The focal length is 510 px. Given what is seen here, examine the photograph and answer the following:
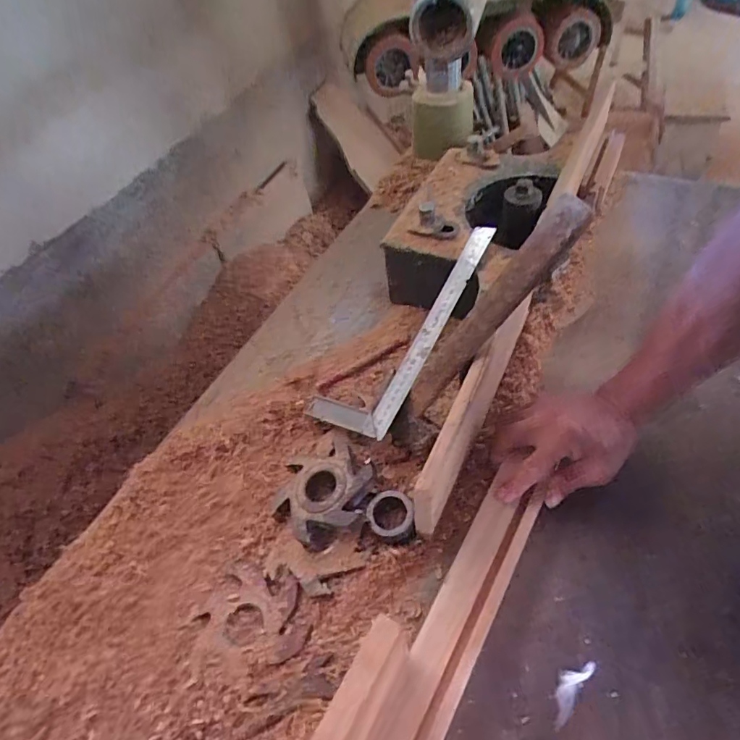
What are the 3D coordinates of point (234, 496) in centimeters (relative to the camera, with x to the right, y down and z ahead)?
(-15.0, 14.0, 56.0)

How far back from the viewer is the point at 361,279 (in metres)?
0.779

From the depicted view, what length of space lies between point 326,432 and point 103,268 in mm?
803

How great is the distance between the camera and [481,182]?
0.681m

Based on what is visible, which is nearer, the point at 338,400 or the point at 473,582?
the point at 473,582

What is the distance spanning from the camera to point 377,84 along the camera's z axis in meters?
1.051

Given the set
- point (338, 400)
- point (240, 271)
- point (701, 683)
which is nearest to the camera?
point (701, 683)

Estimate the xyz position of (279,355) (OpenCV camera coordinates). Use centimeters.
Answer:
(-12.5, -1.9, 69.6)

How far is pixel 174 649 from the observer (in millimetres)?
470

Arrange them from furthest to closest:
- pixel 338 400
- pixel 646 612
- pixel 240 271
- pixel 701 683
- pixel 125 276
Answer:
pixel 240 271 → pixel 125 276 → pixel 338 400 → pixel 646 612 → pixel 701 683

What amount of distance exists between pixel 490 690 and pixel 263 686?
195mm

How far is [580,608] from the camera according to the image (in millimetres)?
465

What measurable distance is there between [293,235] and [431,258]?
3.240 feet

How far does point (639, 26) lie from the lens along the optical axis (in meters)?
1.997

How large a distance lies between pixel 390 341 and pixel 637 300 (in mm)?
344

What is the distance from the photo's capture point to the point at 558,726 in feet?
1.336

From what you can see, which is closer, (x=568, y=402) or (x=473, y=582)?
(x=473, y=582)

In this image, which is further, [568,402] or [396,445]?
[396,445]

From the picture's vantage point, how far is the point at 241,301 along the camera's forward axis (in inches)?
53.91

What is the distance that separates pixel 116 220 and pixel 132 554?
0.799 metres

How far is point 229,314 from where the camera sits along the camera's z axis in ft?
4.452

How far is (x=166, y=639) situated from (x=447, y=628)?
26.3 centimetres

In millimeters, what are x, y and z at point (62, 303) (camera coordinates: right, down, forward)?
(-643, -140, 1058)
